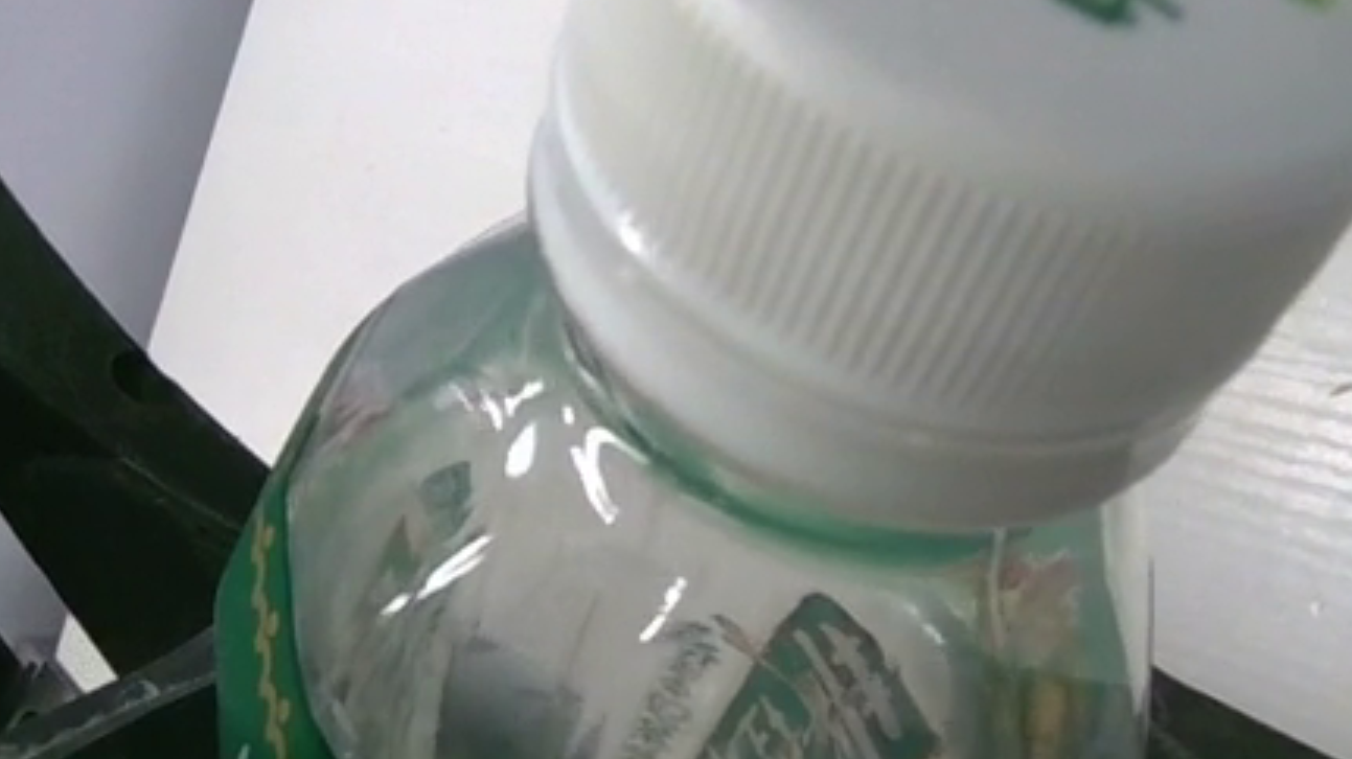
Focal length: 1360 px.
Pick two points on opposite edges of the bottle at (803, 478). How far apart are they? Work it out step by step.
Real size ≈ 4.8 cm
Edges: (397, 294), (1119, 622)
Apparent size = √((1119 - 397)² + (622 - 294)²) = 793 px
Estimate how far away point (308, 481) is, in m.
0.080
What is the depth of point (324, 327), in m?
0.604
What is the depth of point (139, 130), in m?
0.736
